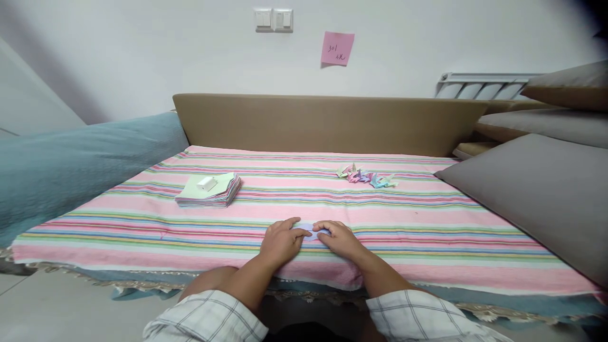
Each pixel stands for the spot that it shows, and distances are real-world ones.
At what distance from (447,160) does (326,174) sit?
692 mm

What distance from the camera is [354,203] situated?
0.481 m

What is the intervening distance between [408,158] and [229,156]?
0.939 metres

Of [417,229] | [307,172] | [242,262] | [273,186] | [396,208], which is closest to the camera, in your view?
[242,262]

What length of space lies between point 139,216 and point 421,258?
0.703 m

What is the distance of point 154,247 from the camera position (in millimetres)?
339

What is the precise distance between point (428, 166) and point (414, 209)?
453 mm

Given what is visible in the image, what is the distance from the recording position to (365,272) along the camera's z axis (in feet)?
0.865

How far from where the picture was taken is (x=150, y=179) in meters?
0.570

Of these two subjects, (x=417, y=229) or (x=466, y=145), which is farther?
(x=466, y=145)

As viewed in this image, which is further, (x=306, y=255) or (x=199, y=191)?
(x=199, y=191)

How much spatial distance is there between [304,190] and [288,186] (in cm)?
6.6

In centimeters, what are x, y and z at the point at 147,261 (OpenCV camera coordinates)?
(-33.5, 26.4, 33.9)

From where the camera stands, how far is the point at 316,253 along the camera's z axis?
333mm

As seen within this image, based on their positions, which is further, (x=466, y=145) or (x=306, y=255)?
(x=466, y=145)

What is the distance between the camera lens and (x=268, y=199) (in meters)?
0.483

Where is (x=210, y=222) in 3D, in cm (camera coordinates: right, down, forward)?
(-22.9, 17.6, 39.7)

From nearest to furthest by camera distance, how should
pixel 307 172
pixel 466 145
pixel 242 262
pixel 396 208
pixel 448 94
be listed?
pixel 242 262, pixel 396 208, pixel 307 172, pixel 466 145, pixel 448 94

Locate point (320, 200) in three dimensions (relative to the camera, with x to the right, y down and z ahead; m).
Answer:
(0.072, 0.122, 0.480)

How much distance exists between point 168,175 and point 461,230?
97.0 cm

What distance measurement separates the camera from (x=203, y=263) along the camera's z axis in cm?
33.3

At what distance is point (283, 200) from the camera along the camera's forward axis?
47.9 cm

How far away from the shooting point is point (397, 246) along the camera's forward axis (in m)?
0.346
